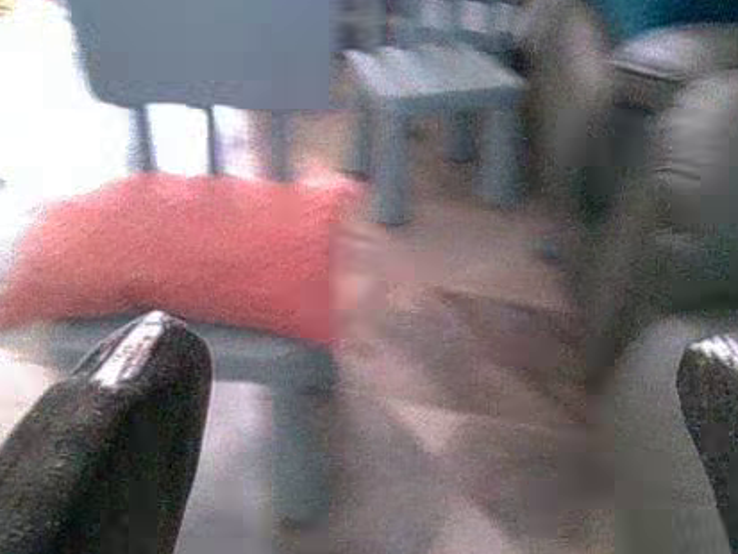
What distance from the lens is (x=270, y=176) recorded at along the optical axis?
39.60 inches

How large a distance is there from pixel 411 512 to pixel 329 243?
1.309ft

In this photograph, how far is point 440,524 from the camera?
0.985 meters

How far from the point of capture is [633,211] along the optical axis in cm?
94.9

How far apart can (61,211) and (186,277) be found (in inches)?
8.92

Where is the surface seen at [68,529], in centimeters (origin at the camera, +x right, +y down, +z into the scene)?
(-2.5, 2.1, 6.2)

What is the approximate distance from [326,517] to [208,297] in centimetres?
36.4

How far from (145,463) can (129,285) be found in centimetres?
81.2

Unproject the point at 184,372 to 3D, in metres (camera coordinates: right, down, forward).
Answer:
(-0.023, 0.012, 0.091)

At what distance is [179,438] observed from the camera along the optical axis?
90 mm

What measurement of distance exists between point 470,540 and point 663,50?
66.5 cm

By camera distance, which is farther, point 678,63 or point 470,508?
point 470,508

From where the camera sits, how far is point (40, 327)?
2.852ft

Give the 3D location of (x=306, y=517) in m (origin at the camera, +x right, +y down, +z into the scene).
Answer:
(-0.083, 0.323, 0.975)

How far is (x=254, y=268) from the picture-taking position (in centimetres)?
85.0

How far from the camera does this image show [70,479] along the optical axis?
6.4 centimetres

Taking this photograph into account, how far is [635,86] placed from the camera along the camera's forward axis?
892 millimetres

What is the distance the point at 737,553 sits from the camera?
0.088 metres

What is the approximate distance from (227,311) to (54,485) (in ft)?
2.601
